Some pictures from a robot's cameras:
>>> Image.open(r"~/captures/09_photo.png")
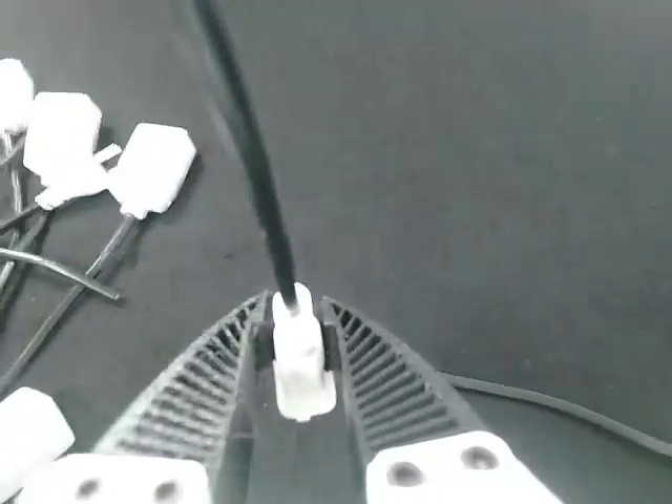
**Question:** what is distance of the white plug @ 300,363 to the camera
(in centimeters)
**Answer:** around 11.9 cm

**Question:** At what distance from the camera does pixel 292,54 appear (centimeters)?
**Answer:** around 32.8 cm

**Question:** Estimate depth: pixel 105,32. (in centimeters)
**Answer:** around 35.1 cm

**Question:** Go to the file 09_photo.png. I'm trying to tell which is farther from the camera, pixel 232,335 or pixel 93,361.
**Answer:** pixel 93,361

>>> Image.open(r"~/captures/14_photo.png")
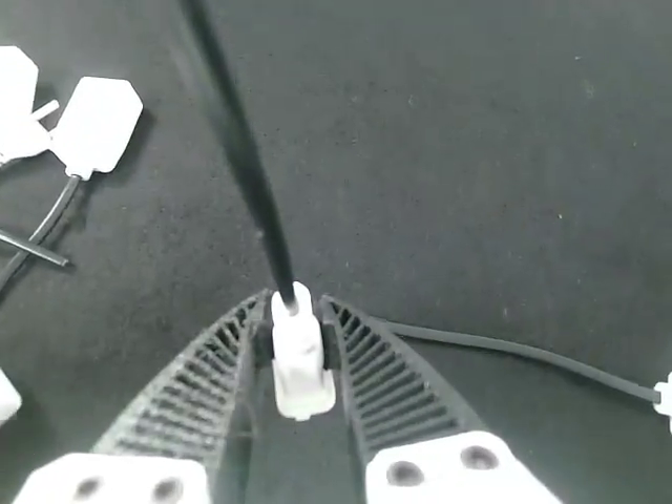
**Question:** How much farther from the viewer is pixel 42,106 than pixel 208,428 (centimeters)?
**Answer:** around 18.9 cm

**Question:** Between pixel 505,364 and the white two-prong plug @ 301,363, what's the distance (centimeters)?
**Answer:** around 12.0 cm

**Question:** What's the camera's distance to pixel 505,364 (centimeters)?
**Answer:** around 20.4 cm

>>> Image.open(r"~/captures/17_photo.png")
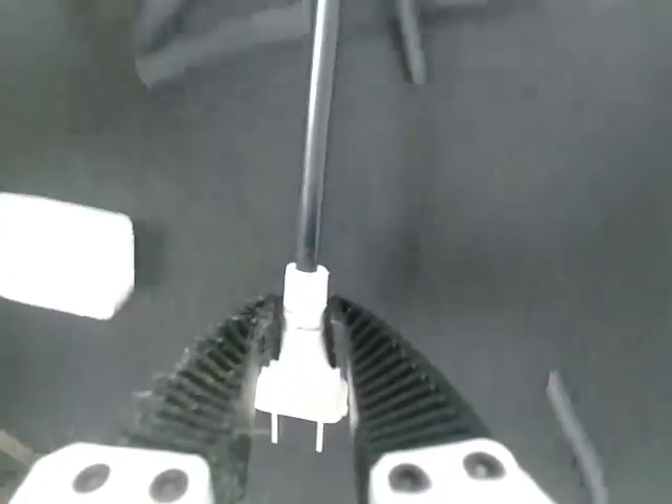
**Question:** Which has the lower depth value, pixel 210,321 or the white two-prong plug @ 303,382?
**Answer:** the white two-prong plug @ 303,382

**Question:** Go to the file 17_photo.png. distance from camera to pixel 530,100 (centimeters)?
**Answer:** around 14.3 cm

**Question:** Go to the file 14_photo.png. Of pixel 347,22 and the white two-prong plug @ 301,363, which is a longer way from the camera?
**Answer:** pixel 347,22

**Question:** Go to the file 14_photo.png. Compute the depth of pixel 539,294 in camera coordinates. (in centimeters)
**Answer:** around 21.6 cm

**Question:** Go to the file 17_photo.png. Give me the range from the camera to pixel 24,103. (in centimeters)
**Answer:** around 15.0 cm

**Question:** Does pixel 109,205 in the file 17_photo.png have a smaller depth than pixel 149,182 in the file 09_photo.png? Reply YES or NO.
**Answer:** YES

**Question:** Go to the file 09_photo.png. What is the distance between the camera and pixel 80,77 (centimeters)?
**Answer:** around 32.7 cm

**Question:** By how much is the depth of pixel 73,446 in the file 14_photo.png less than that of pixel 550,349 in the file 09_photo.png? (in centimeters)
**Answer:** 3.0 cm

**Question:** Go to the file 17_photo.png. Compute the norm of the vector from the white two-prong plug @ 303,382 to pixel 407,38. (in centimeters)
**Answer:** around 9.9 cm

